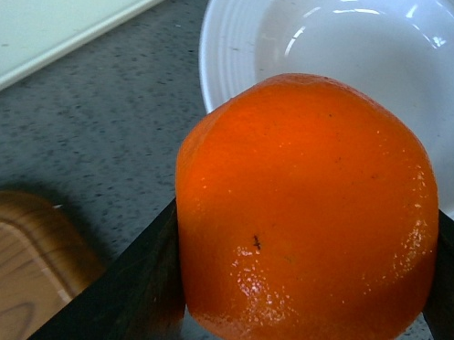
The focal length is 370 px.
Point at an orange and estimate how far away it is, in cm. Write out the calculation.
Position in the image: (308, 203)
Opposite edges: (178, 207), (437, 207)
Size in pixels = 437 - 178 = 259 px
Actual size ~ 5.7 cm
Depth = focal length * actual size / size in pixels = 370 * 5.7 / 259 = 8.1 cm
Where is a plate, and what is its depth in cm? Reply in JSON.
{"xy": [348, 1], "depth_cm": 24.0}
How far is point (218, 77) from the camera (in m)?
0.180
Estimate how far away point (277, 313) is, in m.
0.070
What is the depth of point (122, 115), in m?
0.197
